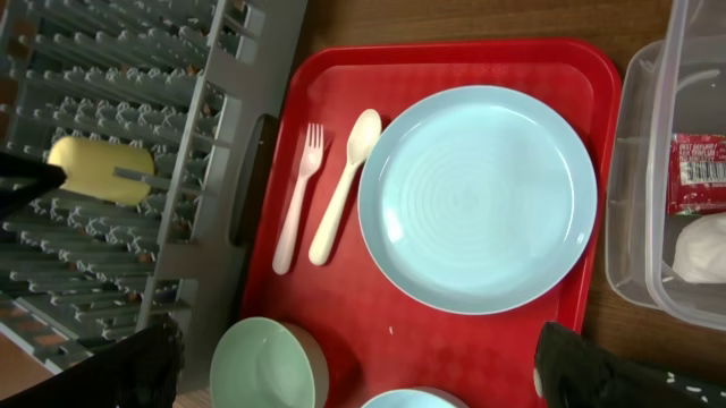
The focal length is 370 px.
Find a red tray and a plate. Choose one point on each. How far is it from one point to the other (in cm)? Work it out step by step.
Red tray: pixel (329, 68), depth ≈ 39.4 cm
Plate: pixel (477, 198), depth ≈ 30.1 cm
Difference in the image plane ≈ 19.0 cm
Depth difference = 39.4 - 30.1 = 9.3 cm
Distance = sqrt(difference in the image plane^2 + depth difference^2) = sqrt(19.0^2 + 9.3^2) = 21.2 cm
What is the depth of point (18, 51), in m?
0.50
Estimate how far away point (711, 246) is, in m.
0.21
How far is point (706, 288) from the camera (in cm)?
23.4
